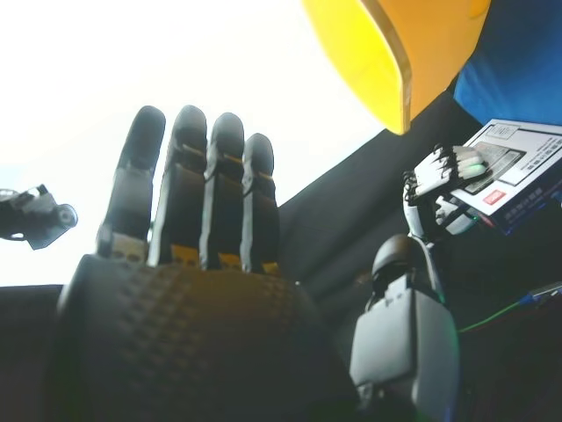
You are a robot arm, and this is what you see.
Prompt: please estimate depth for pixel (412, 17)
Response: It's roughly 290mm from the lens.

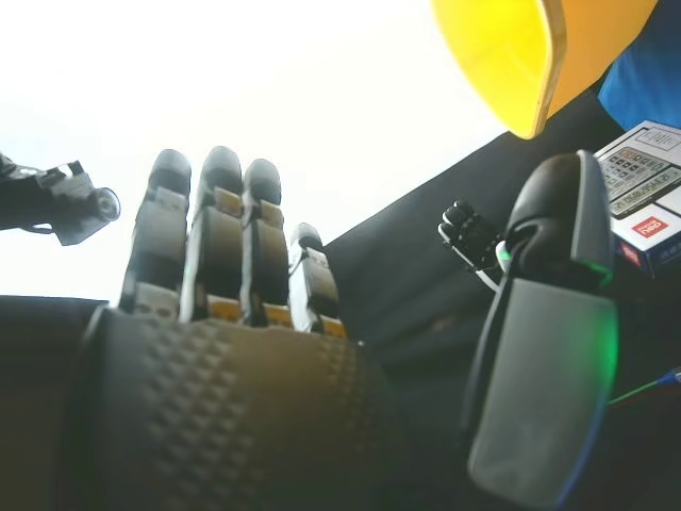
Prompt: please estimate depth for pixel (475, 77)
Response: It's roughly 508mm from the lens.

